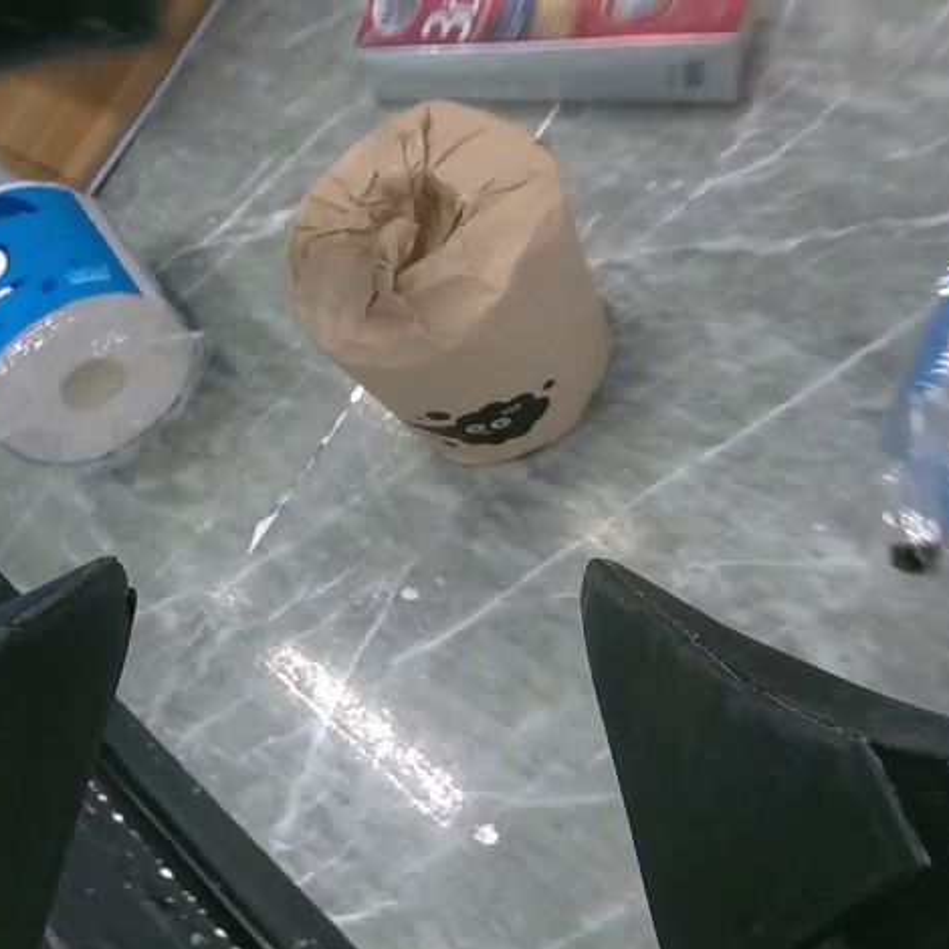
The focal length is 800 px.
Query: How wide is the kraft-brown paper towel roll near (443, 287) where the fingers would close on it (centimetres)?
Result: 9.9 centimetres
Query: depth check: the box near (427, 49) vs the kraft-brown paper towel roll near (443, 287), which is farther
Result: The box
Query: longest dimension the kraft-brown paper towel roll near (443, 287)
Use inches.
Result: 5.6 inches
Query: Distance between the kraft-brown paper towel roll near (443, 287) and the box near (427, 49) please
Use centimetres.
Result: 21.4 centimetres
